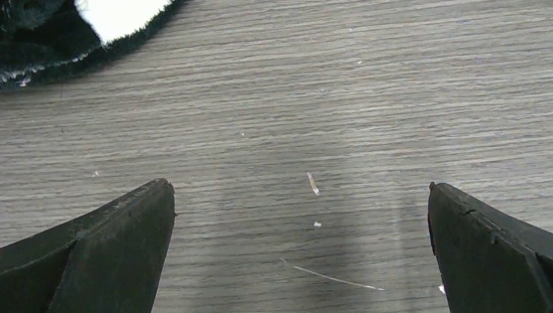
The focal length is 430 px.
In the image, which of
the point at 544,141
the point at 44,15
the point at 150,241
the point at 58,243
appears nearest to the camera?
the point at 58,243

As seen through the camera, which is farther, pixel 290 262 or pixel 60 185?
pixel 60 185

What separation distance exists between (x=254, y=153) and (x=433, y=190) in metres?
0.08

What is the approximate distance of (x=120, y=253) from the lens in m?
0.11

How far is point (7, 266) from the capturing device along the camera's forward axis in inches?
3.06

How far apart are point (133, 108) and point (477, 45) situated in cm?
16.8

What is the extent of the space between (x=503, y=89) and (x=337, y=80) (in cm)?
7.6

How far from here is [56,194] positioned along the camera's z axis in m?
0.20

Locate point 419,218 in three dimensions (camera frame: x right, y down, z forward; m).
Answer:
(0.060, 0.025, 0.175)

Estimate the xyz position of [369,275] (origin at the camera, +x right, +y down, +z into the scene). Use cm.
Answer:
(3.8, 4.8, 17.1)

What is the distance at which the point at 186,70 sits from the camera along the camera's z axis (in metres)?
0.21

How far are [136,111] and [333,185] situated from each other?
10.1 centimetres

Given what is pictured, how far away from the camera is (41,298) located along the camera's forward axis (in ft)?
0.26

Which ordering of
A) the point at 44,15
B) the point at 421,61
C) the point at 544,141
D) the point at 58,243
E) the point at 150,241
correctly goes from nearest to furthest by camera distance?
the point at 58,243, the point at 150,241, the point at 544,141, the point at 421,61, the point at 44,15

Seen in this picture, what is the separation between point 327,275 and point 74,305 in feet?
0.35

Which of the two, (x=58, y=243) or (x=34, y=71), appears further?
(x=34, y=71)

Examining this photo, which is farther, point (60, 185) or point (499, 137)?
point (60, 185)

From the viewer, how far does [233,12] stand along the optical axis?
221mm

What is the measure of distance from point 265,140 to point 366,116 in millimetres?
47

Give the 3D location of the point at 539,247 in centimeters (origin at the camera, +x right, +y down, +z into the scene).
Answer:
(5.3, 1.9, 8.3)

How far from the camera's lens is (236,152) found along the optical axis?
19.6cm

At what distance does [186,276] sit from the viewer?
0.599 feet

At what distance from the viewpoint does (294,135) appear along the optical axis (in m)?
0.20
